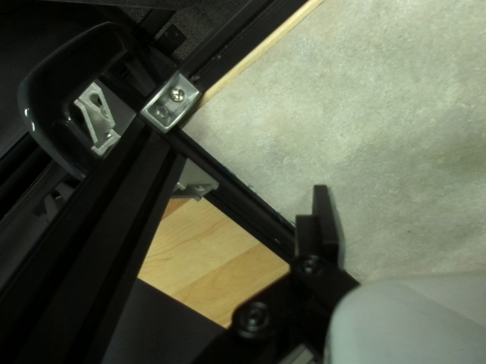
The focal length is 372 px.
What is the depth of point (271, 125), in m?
0.247
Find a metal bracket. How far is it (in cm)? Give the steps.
Position in the image: (171, 102)
Opposite edges: (153, 124), (190, 82)
Size in pixels = √((190 − 153)² + (124 − 82)²) = 56 px
True size ≈ 3.4 cm
Distance from the camera = focal length × true size / size in pixels = 372 × 3.4 / 56 = 22.6 cm
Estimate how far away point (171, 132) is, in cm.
23.7
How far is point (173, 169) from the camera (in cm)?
22.2
